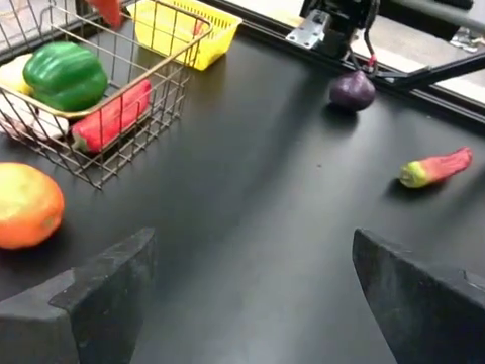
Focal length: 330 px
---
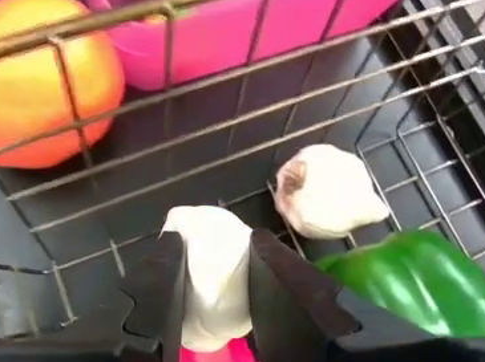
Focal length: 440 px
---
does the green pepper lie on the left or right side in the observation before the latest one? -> Left.
